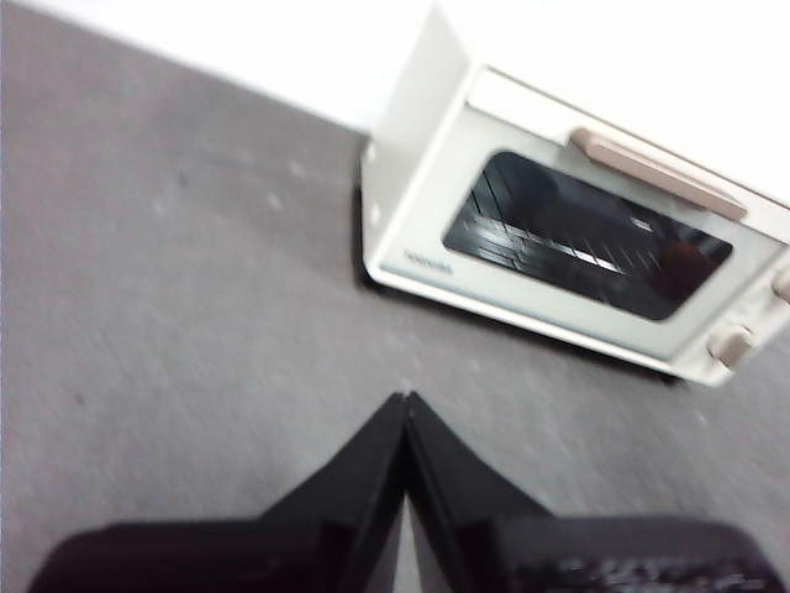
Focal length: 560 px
claw alignment to the beige handle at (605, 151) = right by 12.4 centimeters / up by 3.4 centimeters
forward fingertip travel left to the beige handle = 25.4 centimeters
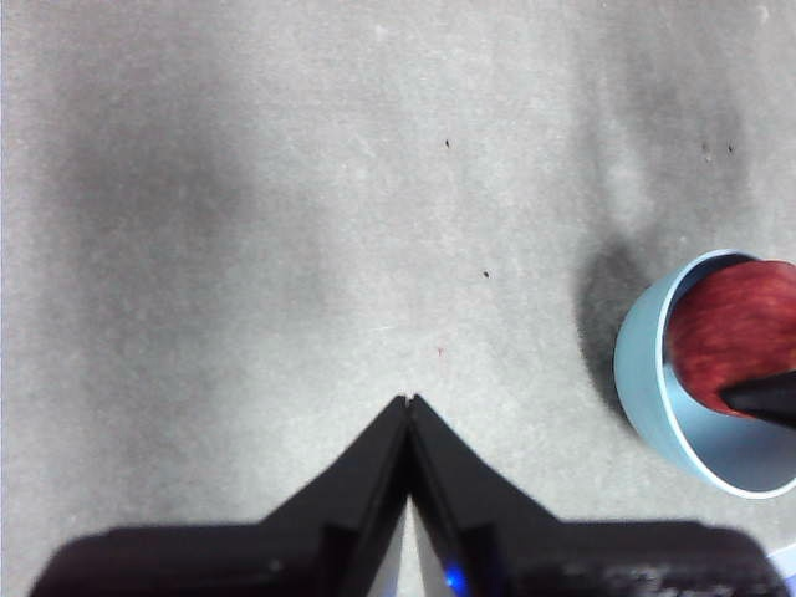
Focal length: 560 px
claw alignment to the blue bowl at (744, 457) = right by 17.1 centimeters / down by 10.6 centimeters
forward fingertip travel left to the blue bowl = 13.9 centimeters
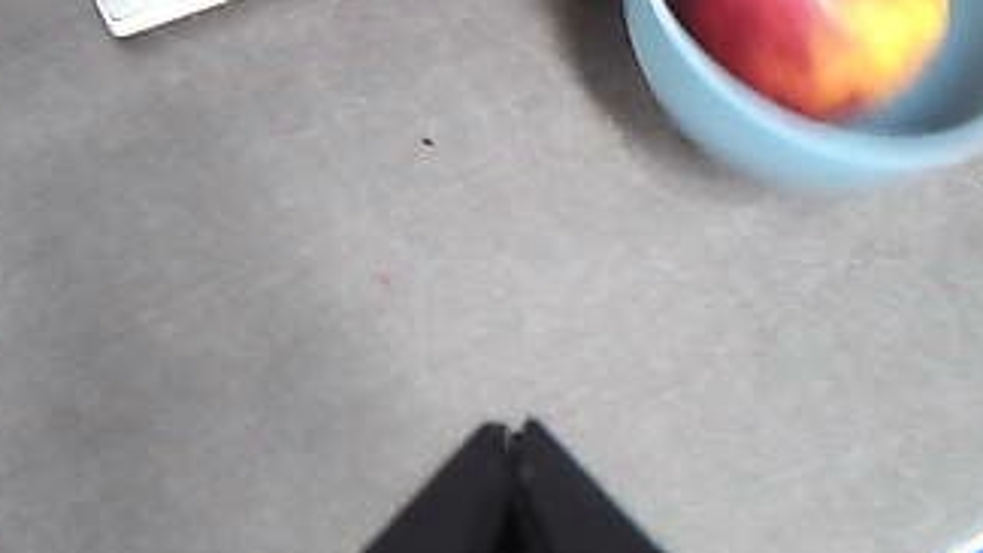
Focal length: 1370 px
forward fingertip travel left to the blue bowl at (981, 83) = 29.0 centimeters
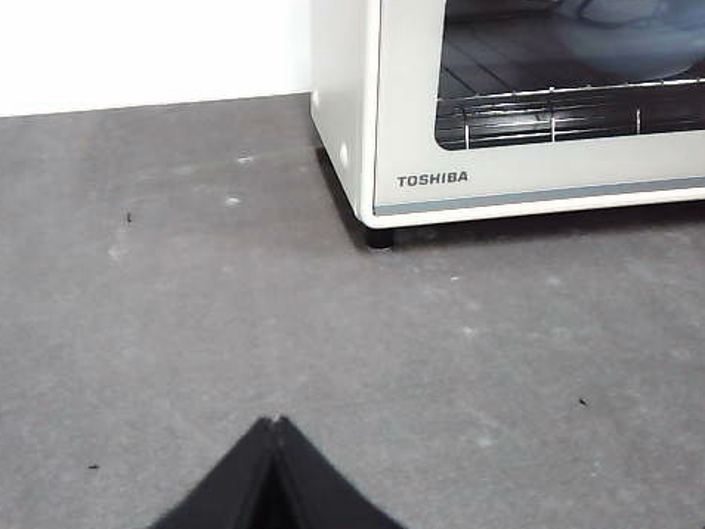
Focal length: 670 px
forward fingertip travel left to the pale blue bowl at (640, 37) = 28.1 centimeters
